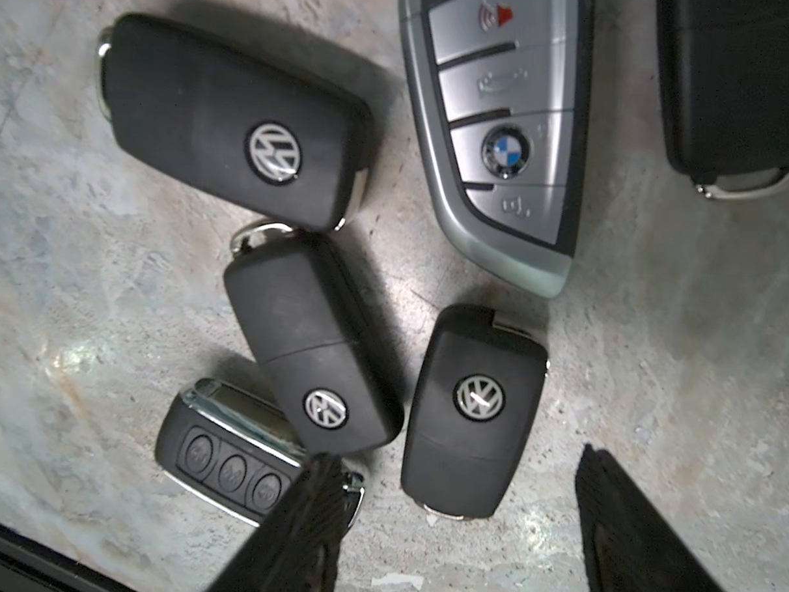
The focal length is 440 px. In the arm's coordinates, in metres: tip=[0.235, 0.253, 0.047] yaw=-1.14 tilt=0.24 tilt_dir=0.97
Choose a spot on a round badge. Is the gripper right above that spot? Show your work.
Round badge: at (472, 397)
Spot straight below the gripper: (467, 448)
Gap right in the image ≈ 0.002 m
Gap up in the image ≈ 0.016 m
Image right, in the arm's axes = (cos(yaw), sin(yaw)) = (cos(-1.14), sin(-1.14)) = (0.418, -0.909)
Image up, in the arm's axes = (-sin(yaw), cos(yaw)) = (0.909, 0.418)
Move = gap right × image right + gap up × image up = 0.002 × (0.418, -0.909) + 0.016 × (0.909, 0.418) = (0.015, 0.005) m
Goal = tip + move = (0.235, 0.253) + (0.015, 0.005) = (0.250, 0.258) m
Length of the move = √(0.015² + 0.005²) = 0.016 m
Lined up (within 0.02 m)? 0.016 < 0.02, so yes
